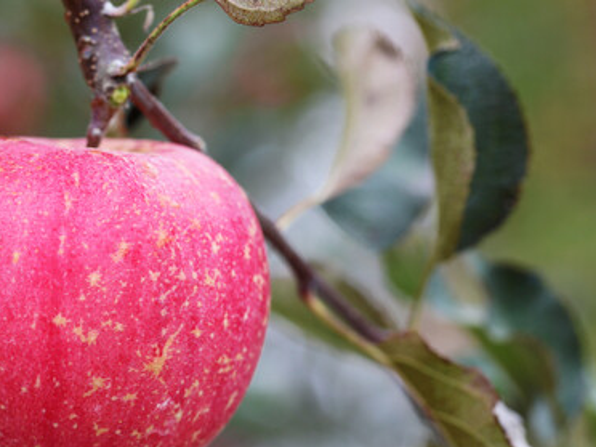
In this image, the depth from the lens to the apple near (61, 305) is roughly 11.0 inches.
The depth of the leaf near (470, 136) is 13.1 inches.
